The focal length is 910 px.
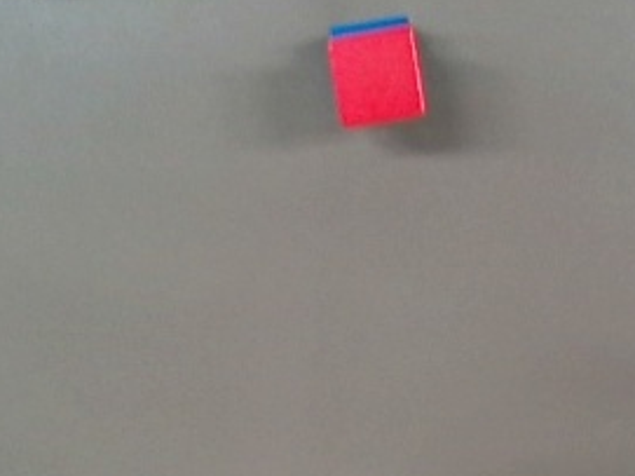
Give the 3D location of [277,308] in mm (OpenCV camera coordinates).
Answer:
(-27, 50, 639)

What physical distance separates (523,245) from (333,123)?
152mm

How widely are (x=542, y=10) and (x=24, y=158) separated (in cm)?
35.7

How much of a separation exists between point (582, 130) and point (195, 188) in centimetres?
26.3

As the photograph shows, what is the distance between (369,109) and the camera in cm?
55.7

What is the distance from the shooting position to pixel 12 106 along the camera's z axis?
63.6 cm

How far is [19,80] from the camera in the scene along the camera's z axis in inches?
24.94

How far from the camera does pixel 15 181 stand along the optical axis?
643 millimetres

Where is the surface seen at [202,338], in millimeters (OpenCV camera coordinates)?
(-80, 72, 647)

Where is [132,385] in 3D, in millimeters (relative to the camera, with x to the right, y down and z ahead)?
(-131, 107, 656)

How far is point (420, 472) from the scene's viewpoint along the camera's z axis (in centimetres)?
64.6

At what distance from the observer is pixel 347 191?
0.623 m

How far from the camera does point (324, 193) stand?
625 mm

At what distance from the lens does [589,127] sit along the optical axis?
0.602 meters

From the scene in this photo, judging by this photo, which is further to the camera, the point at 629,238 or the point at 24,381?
the point at 24,381

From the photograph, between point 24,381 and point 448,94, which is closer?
point 448,94

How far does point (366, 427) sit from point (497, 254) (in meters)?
0.156

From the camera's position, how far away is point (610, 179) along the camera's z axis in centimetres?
60.5

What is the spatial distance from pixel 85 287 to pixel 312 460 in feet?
0.661

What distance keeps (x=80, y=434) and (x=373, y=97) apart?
1.066 ft
